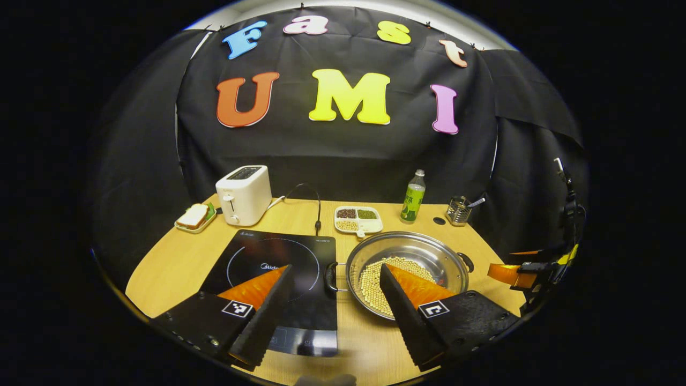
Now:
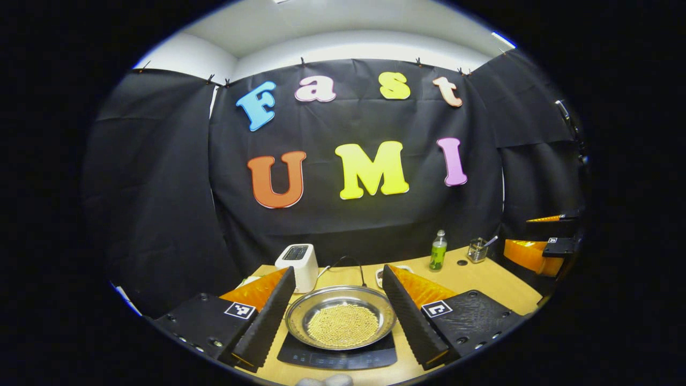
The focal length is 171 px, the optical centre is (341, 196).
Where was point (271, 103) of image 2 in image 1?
[257, 36]
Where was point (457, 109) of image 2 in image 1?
[460, 68]
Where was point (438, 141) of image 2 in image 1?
[432, 86]
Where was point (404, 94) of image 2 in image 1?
[403, 40]
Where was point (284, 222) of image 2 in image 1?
[243, 142]
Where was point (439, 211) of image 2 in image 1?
[421, 155]
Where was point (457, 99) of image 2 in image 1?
[462, 61]
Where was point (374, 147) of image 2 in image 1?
[357, 75]
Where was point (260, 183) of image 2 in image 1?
[225, 103]
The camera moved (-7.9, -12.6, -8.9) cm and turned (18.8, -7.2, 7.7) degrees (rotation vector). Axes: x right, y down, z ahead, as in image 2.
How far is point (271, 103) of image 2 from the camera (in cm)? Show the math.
Same point in image 1: (257, 36)
Lens distortion: too large to triangulate
Depth: about 82.4 cm
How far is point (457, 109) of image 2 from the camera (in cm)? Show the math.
Same point in image 1: (460, 68)
Lens distortion: too large to triangulate
Depth: about 79.8 cm
